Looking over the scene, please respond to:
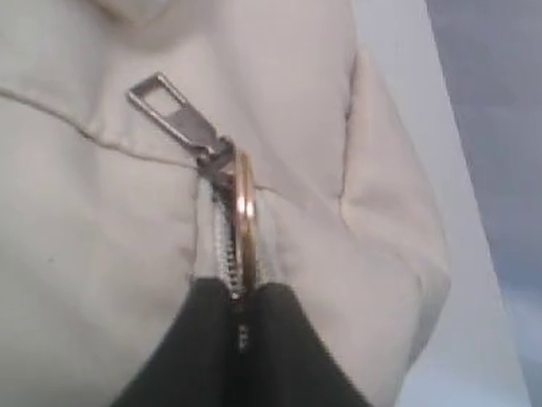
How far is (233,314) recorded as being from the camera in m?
0.11

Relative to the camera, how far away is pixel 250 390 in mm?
105

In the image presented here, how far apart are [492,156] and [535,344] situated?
0.20 metres

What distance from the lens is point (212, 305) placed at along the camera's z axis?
10.6 centimetres

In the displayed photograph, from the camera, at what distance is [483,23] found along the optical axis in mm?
443

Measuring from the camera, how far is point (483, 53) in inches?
18.06

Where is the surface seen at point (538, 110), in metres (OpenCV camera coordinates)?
(0.172, -0.061, 0.463)

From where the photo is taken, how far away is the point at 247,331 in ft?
0.35

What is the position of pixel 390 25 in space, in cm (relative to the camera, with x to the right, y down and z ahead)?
(6.2, -9.3, 36.7)

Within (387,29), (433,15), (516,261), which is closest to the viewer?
(387,29)

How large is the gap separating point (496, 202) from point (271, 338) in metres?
0.48

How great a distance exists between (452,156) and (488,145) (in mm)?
81

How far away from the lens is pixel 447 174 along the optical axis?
0.44 m

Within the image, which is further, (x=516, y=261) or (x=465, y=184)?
(x=516, y=261)

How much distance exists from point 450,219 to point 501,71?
0.10 metres

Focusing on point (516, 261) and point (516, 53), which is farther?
point (516, 261)

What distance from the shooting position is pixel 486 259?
500mm
